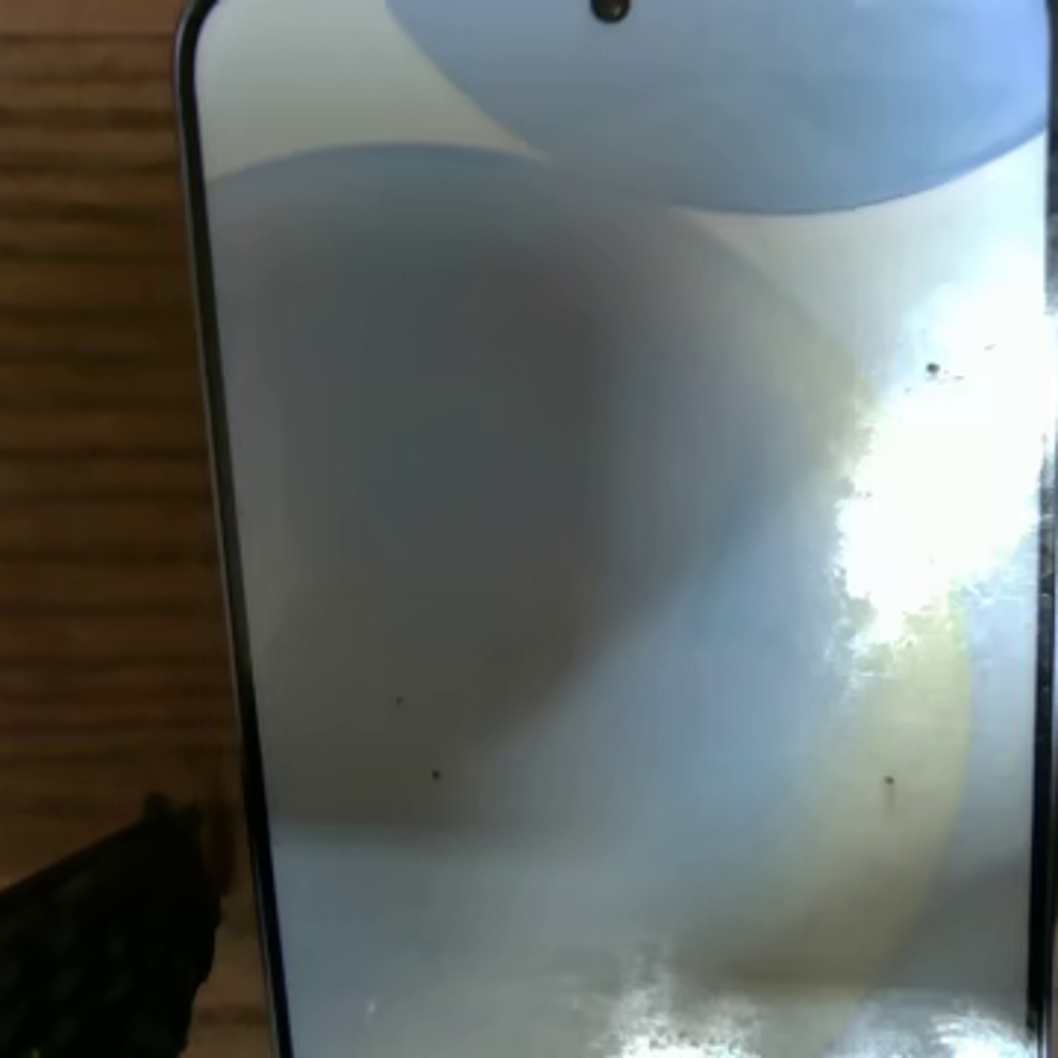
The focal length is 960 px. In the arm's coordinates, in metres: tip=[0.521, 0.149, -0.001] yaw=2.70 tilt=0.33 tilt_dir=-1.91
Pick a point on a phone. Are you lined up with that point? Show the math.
Phone: at (630, 251)
Going straight down, the gripper lands at: (659, 868)
Offset right in the image ≈ -0.002 m
Offset up in the image ≈ 0.059 m
Image right, in the arm's axes = (cos(yaw), sin(yaw)) = (cos(2.70), sin(2.70)) = (-0.904, 0.427)
Image up, in the arm's axes = (-sin(yaw), cos(yaw)) = (-0.427, -0.904)
Move = offset right * image right + offset up * image up = -0.002 * (-0.904, 0.427) + 0.059 * (-0.427, -0.904) = (-0.023, -0.054) m
New position = tip + move = (0.521, 0.149) + (-0.023, -0.054) = (0.498, 0.095) m
Length of the move = sqrt((-0.023)^2 + (-0.054)^2) = 0.059 m
Lined up (within 0.02 m)? 0.059 >= 0.02, so no
